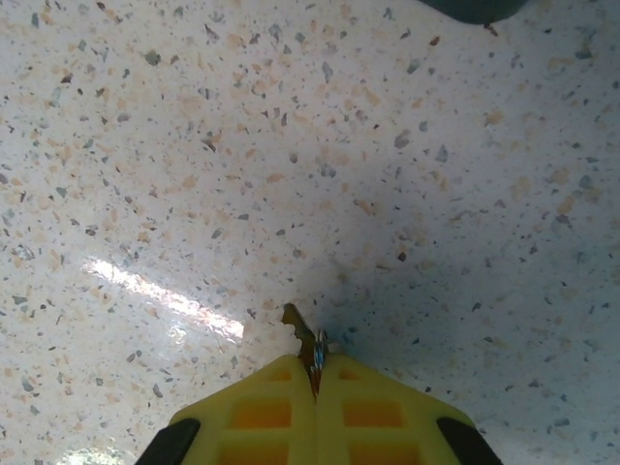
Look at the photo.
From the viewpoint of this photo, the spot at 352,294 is 9.5 centimetres away.
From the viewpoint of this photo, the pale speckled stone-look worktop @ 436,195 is 8.9 centimetres away.
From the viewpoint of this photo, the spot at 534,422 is 9.5 centimetres away.
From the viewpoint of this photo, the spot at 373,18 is 8.5 centimetres away.
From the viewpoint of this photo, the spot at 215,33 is 8.8 centimetres away.
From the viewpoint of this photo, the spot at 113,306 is 10.1 centimetres away.
